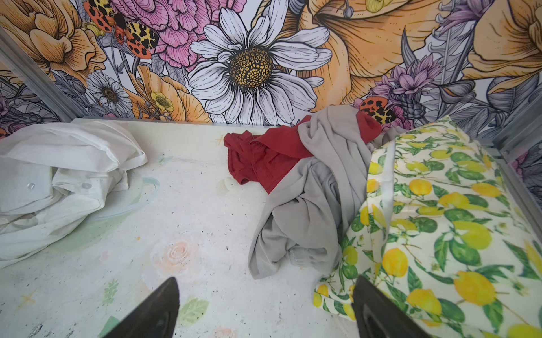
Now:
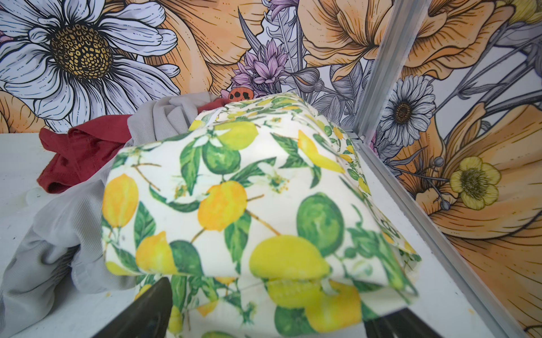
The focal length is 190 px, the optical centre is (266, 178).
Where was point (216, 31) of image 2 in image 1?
[372, 48]
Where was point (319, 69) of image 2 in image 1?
[477, 81]
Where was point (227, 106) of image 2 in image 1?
[398, 150]
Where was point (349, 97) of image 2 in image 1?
[504, 109]
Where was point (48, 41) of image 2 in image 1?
[229, 61]
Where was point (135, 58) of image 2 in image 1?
[289, 72]
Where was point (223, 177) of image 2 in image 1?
[467, 266]
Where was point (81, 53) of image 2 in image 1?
[249, 69]
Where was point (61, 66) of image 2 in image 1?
[232, 78]
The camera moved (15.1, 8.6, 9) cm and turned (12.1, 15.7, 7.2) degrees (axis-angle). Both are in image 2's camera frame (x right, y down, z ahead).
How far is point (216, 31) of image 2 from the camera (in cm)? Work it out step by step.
Same point in image 1: (372, 48)
Lens distortion: small, but non-square pixels can throw off triangulation
Depth ≈ 33.4 cm
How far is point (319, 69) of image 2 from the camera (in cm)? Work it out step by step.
Same point in image 1: (477, 81)
Lens distortion: small, but non-square pixels can throw off triangulation
Depth ≈ 38.9 cm
